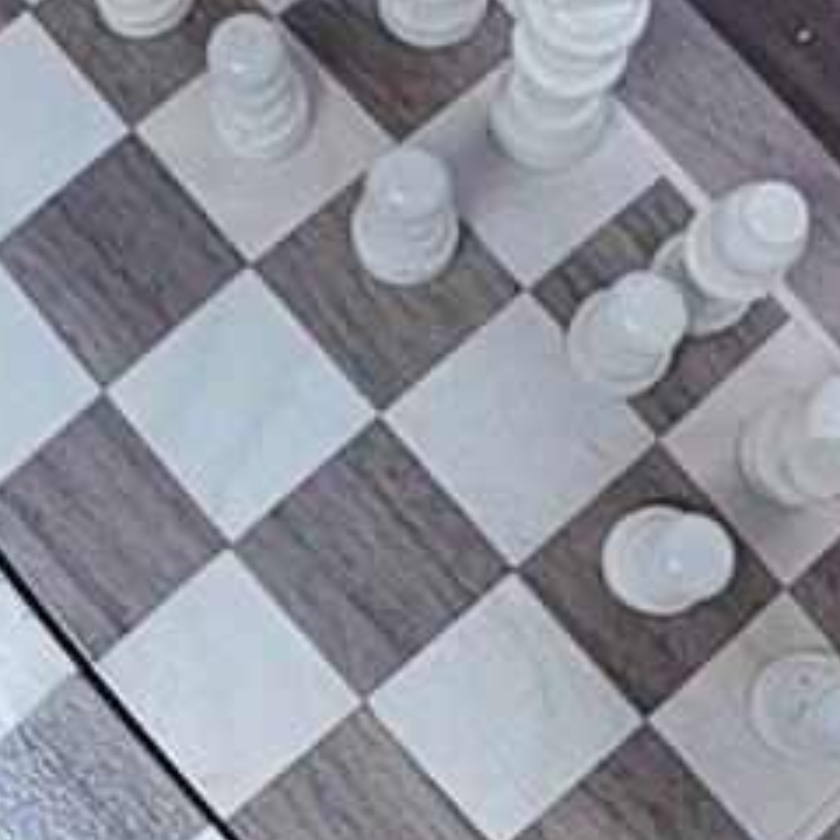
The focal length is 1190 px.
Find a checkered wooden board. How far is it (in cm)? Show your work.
Pixel: (309, 498)
Edge pixels: (32, 593), (508, 165)
Span in the image = sqrt((508 - 32)^2 + (593 - 165)^2) = 640 px
Physical span: about 9.9 cm
Depth = focal length * physical span / span in the image = 1190 * 9.9 / 640 = 18.4 cm
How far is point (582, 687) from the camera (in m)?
0.174
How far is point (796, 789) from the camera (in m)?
0.174
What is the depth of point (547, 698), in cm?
17.4
